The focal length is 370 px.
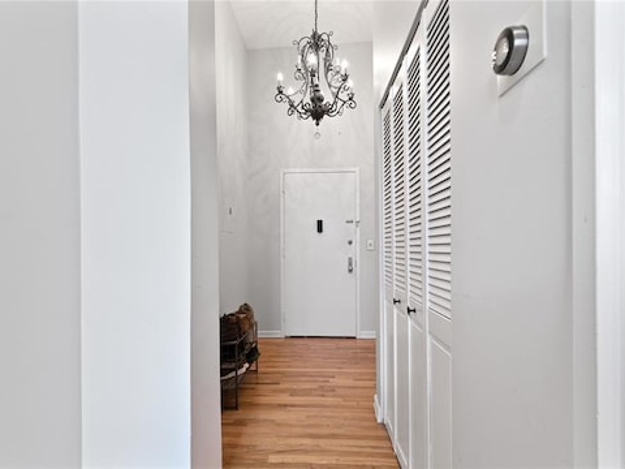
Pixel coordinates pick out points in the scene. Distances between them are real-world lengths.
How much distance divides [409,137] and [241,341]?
2.00 m

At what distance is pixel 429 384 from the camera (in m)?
1.34

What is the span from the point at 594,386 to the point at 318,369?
320 cm

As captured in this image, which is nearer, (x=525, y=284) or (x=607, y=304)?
(x=607, y=304)

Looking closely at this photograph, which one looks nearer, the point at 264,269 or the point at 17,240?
the point at 17,240

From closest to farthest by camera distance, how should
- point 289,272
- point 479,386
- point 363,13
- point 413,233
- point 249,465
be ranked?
point 479,386 < point 413,233 < point 249,465 < point 363,13 < point 289,272

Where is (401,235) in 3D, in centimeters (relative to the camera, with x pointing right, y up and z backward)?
(44, 0, -184)

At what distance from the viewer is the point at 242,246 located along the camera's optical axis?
14.4 feet

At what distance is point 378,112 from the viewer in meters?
2.57

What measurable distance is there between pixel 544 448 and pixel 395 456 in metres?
1.67

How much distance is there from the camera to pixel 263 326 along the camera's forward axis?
476cm

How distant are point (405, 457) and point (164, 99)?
185cm

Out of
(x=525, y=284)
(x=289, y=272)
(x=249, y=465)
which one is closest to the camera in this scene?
(x=525, y=284)

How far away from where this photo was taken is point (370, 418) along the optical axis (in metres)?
2.44

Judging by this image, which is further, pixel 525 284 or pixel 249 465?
pixel 249 465

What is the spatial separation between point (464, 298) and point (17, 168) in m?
0.98

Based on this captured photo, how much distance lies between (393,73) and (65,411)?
197 centimetres

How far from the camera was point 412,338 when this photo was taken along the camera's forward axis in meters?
1.62

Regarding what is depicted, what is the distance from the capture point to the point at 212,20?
97 centimetres

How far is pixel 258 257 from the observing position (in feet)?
15.7

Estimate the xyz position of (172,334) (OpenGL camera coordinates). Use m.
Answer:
(-0.28, -0.20, -0.73)

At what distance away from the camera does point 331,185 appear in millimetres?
4741

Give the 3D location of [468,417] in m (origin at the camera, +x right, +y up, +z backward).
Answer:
(0.38, -0.45, -0.92)
